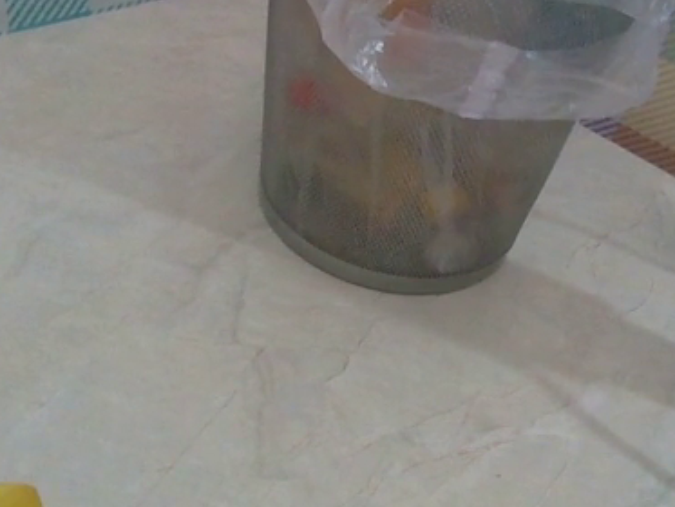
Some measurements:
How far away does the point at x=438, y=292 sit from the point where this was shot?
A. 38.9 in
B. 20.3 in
B
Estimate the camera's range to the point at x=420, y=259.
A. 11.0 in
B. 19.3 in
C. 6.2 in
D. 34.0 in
B
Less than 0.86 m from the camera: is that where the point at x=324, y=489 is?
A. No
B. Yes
B
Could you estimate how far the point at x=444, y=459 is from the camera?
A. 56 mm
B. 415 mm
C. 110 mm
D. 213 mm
B
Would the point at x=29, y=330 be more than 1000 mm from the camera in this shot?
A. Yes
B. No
B
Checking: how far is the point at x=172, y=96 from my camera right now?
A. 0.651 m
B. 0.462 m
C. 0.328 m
A
